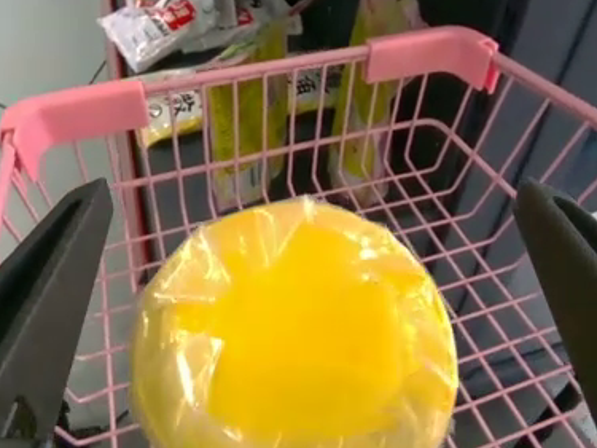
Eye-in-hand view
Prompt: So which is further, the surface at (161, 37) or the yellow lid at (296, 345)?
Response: That would be the surface at (161, 37).

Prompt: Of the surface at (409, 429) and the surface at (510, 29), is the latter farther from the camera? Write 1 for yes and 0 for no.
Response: 1

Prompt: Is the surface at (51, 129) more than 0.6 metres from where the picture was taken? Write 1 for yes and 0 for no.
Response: 0

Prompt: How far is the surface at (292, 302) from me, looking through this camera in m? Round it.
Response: 0.11 metres from the camera.

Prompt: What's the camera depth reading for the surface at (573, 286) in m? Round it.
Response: Close to 0.10 metres.

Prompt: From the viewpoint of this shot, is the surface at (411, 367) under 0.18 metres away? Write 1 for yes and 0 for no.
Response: 1

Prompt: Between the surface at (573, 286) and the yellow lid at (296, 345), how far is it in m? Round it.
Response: approx 0.05 metres

